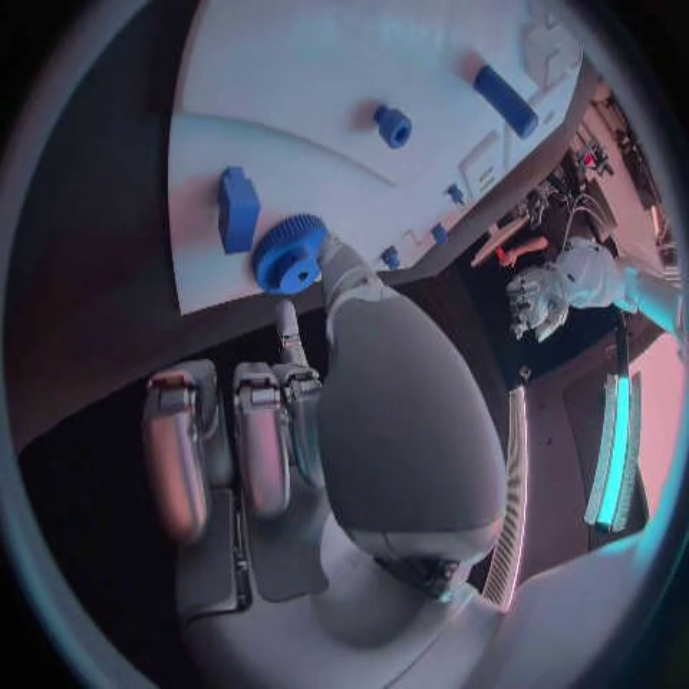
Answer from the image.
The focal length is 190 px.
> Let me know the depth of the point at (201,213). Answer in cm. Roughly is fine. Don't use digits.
seven centimetres
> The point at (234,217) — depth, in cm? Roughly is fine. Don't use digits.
six centimetres
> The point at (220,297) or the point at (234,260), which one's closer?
the point at (234,260)
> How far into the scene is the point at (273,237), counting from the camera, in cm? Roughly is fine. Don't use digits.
eleven centimetres
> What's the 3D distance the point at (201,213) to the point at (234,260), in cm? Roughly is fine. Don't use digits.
four centimetres
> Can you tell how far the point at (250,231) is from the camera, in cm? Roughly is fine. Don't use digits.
seven centimetres
